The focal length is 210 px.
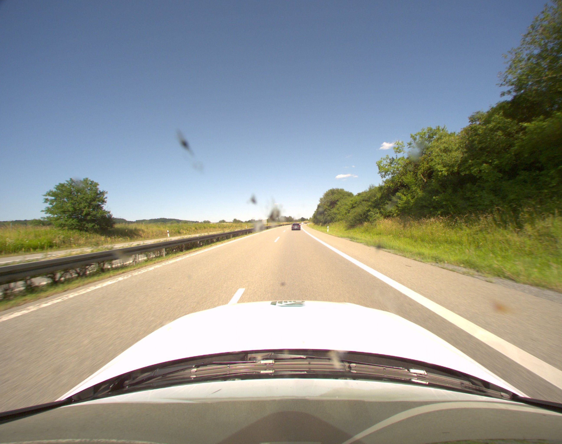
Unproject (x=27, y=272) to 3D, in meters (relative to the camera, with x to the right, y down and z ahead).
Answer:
(-5.57, 1.10, 4.55)

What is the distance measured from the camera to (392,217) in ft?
70.9

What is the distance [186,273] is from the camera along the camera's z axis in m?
6.47

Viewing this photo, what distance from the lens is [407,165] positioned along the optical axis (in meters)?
20.9

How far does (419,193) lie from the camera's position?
60.9 feet

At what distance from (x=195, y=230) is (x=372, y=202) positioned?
132ft

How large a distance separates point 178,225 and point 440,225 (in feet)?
156

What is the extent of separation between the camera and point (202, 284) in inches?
203

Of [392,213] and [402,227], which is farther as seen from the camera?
[392,213]

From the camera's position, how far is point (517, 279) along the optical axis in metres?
5.27

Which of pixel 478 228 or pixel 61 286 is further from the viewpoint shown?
pixel 478 228

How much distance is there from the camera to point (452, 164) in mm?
12459

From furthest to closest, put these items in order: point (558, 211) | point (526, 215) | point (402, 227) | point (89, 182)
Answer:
1. point (89, 182)
2. point (402, 227)
3. point (526, 215)
4. point (558, 211)

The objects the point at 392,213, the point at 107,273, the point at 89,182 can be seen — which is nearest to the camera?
the point at 107,273

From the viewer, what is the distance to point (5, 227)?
21439 millimetres

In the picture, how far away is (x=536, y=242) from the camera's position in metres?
7.90

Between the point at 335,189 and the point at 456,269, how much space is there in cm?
6259

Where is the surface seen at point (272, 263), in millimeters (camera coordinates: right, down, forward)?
(-476, 1556, 7762)

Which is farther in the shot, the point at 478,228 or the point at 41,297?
the point at 478,228

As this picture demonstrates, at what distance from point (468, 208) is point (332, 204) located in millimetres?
44933

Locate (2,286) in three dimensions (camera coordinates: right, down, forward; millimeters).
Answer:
(-6207, 1434, 4621)

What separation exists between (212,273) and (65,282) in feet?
13.0

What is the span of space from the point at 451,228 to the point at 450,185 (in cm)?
491
